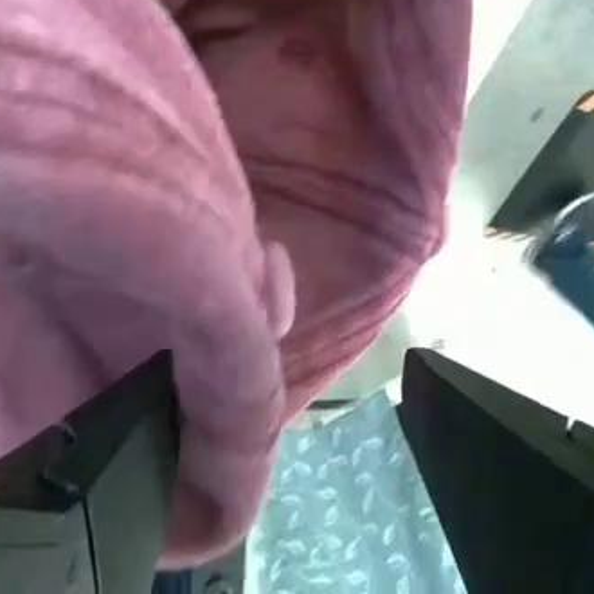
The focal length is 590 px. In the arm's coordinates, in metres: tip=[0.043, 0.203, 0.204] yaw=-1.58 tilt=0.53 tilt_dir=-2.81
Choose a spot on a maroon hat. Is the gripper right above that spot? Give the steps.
Maroon hat: pixel (247, 351)
Going straight down, the gripper lands at: (253, 190)
Gap right in the image: about -0.012 m
Gap up in the image: about 0.019 m (as if seen from straight overhead; perspective puts the point's pixel below the landing spot)
Image right, in the arm's axes = (cos(yaw), sin(yaw)) = (cos(-1.58), sin(-1.58)) = (-0.009, -1.000)
Image up, in the arm's axes = (-sin(yaw), cos(yaw)) = (1.000, -0.009)
Move = gap right * image right + gap up * image up = -0.012 * (-0.009, -1.000) + 0.019 * (1.000, -0.009) = (0.019, 0.012) m
Goal = tip + move = (0.043, 0.203) + (0.019, 0.012) = (0.062, 0.215) m
Distance to move = sqrt(0.019^2 + 0.012^2) = 0.022 m
Lined up (within 0.02 m)? 0.022 >= 0.02, so no
